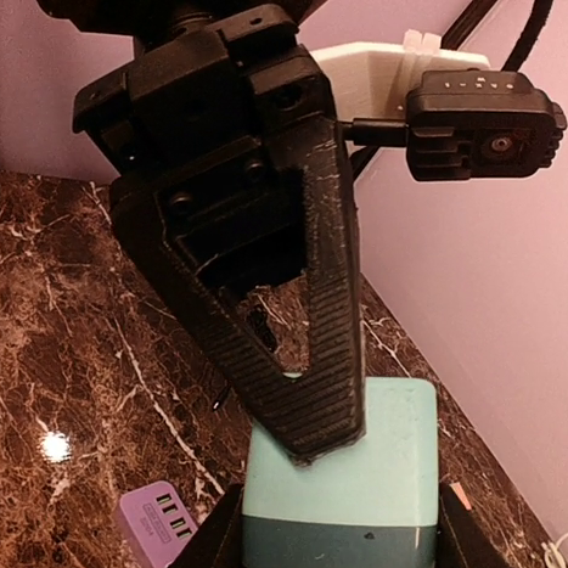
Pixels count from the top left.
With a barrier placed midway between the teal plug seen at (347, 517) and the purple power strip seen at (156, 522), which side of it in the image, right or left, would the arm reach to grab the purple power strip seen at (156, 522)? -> left
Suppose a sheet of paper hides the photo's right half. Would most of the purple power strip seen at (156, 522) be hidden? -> no
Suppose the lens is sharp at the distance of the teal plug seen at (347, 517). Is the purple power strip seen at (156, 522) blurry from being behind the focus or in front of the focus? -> behind the focus
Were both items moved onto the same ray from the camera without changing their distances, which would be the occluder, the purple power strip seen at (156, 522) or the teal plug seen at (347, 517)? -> the teal plug
